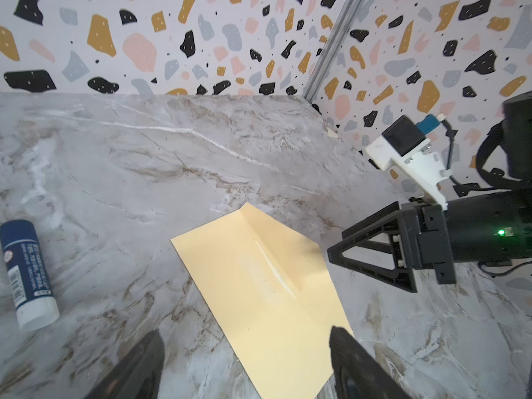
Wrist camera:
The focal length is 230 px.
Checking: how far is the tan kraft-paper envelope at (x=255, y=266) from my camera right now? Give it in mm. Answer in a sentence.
The camera is 298 mm from the tan kraft-paper envelope at (x=255, y=266).
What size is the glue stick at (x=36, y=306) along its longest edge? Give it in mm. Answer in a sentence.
I'd guess 100 mm.
